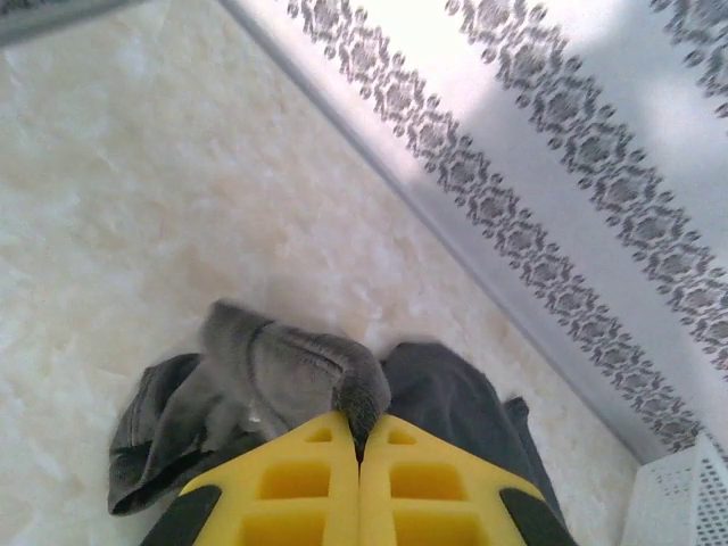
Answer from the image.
Depth to the surface at (702, 137), please. [cm] Answer in a sentence. I'd estimate 43.1 centimeters.
Which is nearest the camera out of the surface at (281, 143) and the surface at (164, 81)? Answer in a sentence. The surface at (164, 81) is closer.
Could you figure out which of the surface at (123, 208) and the surface at (241, 195) is farther away? Answer in a sentence. I think the surface at (241, 195).
Out of the surface at (93, 348) and the surface at (474, 63), which is closer in? Answer in a sentence. The surface at (93, 348) sits closer.
